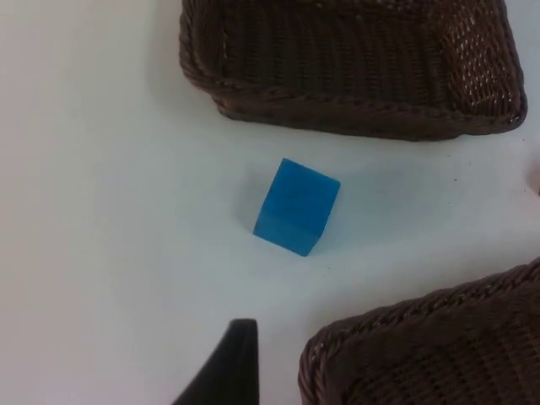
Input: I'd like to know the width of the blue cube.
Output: 4.8 centimetres.
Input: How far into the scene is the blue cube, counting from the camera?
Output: 38.5 centimetres.
